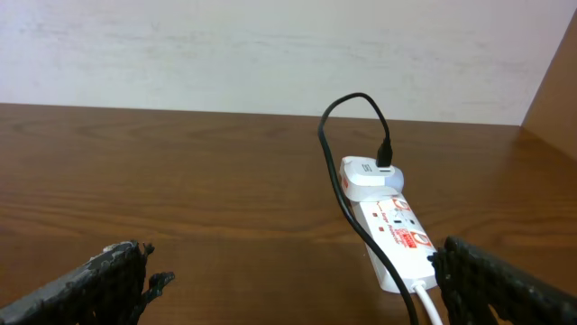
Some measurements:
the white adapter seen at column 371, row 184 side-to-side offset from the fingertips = right: 4 inches
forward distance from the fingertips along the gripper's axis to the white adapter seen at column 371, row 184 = 9 inches
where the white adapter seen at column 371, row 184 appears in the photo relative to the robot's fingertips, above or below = above
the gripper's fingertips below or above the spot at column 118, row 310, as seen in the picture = above
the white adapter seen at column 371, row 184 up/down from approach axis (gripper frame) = down: 4 inches
